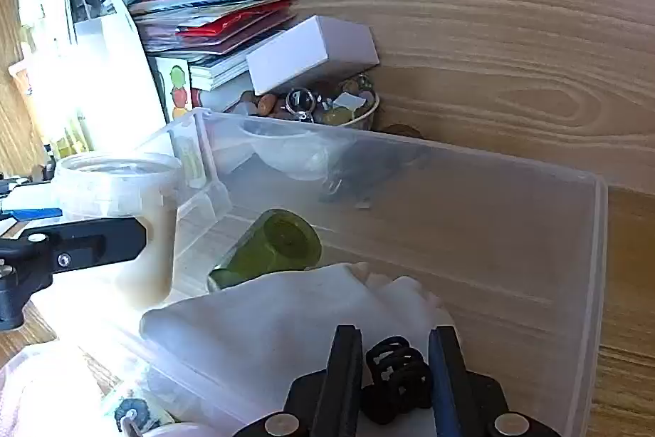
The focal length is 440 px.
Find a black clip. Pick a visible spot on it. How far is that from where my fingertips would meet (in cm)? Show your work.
Where the fingertips would meet: at (394, 355), depth ≈ 12.9 cm
Black clip: at (396, 378), depth ≈ 11.4 cm
Ahead = object depth − fingertip depth = 11.4 − 12.9 = -1.5 cm
Right of the fingertips ≈ 0.0 cm
Down from the fingertips ≈ 0.2 cm
Total distance = √(ahead² + right² + down²) = √((-1.5)² + 0.0² + 0.2²) = 1.5 cm
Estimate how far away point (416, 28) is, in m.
0.309
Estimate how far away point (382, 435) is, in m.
0.111
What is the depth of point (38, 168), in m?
0.374
